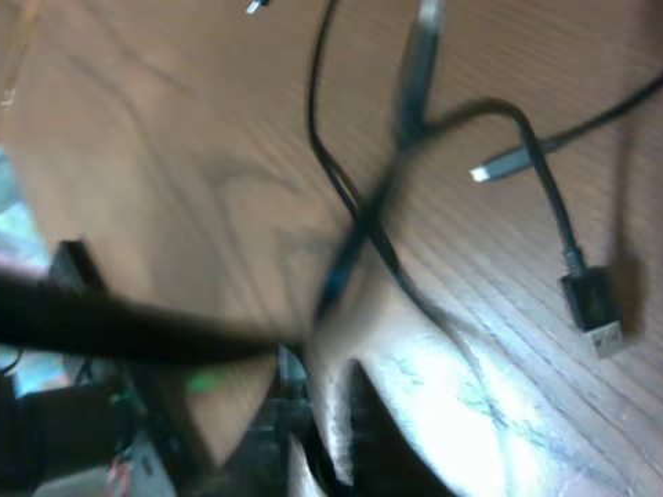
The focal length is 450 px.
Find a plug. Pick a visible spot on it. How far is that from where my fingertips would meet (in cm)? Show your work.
Where the fingertips would meet: at (308, 410), depth ≈ 9.5 cm
Plug: at (584, 285), depth ≈ 17.7 cm
Ahead = object depth − fingertip depth = 17.7 − 9.5 = 8.2 cm
Right of the fingertips ≈ 10.9 cm
Down from the fingertips ≈ -1.9 cm
Distance = √(ahead² + right² + down²) = √(8.2² + 10.9² + (-1.9)²) = 13.8 cm
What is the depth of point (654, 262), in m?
0.17
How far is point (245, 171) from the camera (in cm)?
31.7
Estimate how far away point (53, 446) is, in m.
0.28
